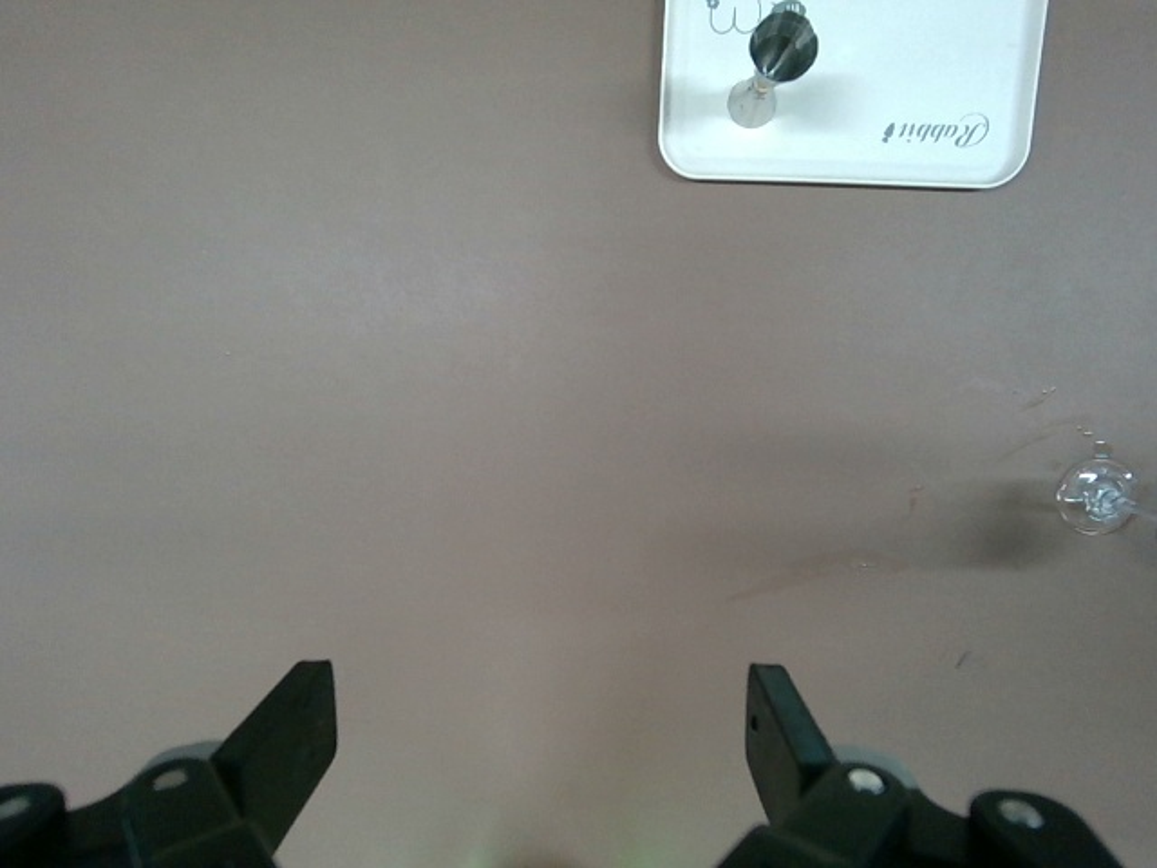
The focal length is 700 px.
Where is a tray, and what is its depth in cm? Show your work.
Position in the image: (868, 163)
Edge pixels: (660, 94), (1036, 94)
Span in pixels = 1036 - 660 = 376 px
Real span ≈ 31.2 cm
Distance = focal length * real span / span in pixels = 700 * 31.2 / 376 = 58.1 cm
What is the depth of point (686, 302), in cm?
61.6
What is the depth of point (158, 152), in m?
0.62
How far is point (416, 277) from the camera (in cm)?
62.3
